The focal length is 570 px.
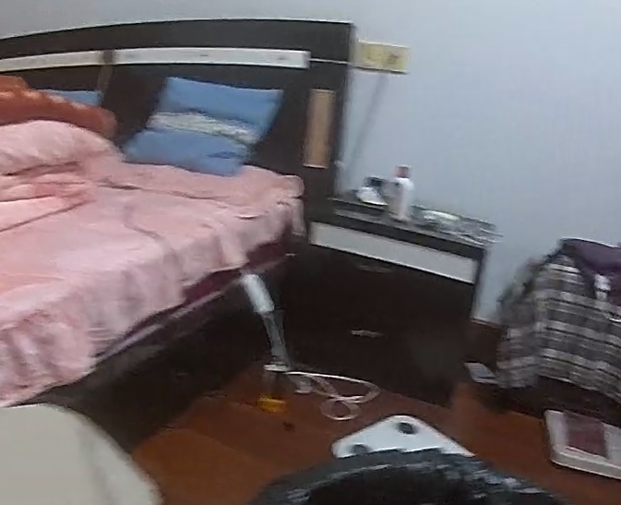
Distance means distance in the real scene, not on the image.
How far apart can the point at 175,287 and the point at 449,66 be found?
1.105m

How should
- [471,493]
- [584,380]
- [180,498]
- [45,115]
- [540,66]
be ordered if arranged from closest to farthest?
1. [471,493]
2. [180,498]
3. [45,115]
4. [584,380]
5. [540,66]

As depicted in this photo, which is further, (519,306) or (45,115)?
(519,306)

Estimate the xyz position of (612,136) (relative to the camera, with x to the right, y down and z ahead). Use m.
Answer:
(0.947, -0.386, 1.551)

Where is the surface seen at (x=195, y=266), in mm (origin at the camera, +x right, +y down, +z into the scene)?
(-262, 31, 1274)

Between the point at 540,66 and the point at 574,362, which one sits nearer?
the point at 574,362

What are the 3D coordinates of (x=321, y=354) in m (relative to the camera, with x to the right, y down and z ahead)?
(0.034, 0.290, 1.608)

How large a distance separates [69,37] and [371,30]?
1.241 meters

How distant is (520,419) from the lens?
59.13 inches

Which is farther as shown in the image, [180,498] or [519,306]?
[519,306]

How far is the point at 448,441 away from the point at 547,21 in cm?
126.0

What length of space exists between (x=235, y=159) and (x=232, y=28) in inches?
21.06

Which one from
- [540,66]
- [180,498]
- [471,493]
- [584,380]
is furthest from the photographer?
[540,66]

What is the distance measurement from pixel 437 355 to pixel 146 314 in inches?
31.22

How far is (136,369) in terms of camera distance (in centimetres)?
107.9

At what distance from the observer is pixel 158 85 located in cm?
197.2

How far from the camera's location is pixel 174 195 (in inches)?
59.97

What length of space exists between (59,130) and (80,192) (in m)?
0.186

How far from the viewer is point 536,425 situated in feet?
4.872

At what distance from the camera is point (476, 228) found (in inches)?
62.99

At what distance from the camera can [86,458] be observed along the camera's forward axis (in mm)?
394

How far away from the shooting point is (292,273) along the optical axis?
1596 mm

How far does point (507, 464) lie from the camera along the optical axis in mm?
1275
